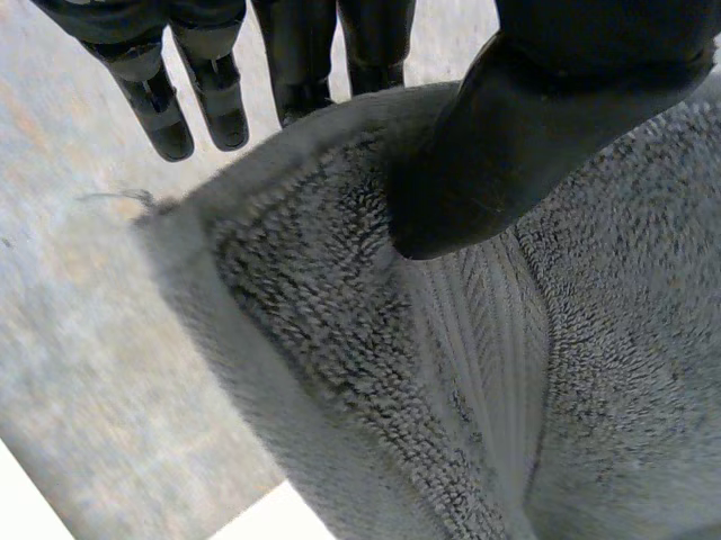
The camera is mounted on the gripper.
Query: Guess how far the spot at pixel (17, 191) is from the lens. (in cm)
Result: 55.7 cm.
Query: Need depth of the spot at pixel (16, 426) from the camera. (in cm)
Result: 54.2 cm.
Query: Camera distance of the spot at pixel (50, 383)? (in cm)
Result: 55.5 cm.
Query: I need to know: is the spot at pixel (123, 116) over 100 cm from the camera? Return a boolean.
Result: False
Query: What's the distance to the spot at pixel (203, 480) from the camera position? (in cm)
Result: 60.0 cm.
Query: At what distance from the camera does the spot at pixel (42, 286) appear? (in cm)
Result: 55.8 cm.
